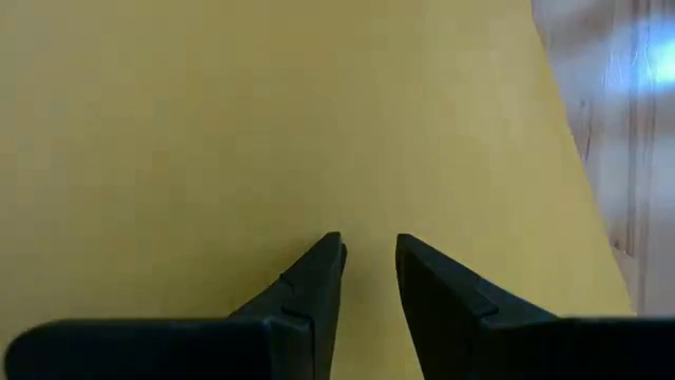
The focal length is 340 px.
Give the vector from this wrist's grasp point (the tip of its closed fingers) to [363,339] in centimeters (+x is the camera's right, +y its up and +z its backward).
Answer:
(-0.2, -2.9, -0.2)

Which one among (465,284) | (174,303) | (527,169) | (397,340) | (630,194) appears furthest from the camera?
(630,194)

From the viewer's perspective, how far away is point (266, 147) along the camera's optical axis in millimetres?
103

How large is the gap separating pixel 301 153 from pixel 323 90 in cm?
2.2

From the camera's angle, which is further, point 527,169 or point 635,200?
point 635,200

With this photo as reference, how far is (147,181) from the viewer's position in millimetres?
90

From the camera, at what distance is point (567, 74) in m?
0.166

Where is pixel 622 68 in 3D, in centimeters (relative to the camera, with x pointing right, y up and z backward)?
(16.0, 7.1, -19.2)

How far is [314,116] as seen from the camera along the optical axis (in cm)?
10.8

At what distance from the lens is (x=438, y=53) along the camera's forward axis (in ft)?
0.425

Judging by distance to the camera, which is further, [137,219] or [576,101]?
[576,101]

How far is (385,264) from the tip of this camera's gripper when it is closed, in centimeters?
1.0

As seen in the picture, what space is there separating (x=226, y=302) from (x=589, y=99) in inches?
7.61

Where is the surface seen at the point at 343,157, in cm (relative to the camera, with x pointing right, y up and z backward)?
(0.1, 1.1, -11.1)

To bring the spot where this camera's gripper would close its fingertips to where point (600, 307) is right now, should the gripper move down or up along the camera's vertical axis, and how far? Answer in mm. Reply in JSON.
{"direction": "down", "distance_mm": 35}

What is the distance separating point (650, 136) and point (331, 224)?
20.6 cm

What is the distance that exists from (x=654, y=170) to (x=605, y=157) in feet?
0.162

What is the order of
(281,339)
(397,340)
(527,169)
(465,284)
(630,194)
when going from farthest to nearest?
1. (630,194)
2. (527,169)
3. (397,340)
4. (465,284)
5. (281,339)

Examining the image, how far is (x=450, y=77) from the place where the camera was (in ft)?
0.432

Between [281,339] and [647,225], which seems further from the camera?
[647,225]

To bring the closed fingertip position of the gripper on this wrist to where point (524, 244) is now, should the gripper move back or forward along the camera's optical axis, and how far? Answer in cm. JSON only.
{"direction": "forward", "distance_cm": 2.9}

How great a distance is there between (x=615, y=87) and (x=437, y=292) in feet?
0.622

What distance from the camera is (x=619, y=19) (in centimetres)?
19.5

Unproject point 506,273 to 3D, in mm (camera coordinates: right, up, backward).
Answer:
(66, -32, -133)

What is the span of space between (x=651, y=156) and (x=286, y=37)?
0.216 m

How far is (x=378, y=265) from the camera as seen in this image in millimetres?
115

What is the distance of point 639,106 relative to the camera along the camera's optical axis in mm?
195
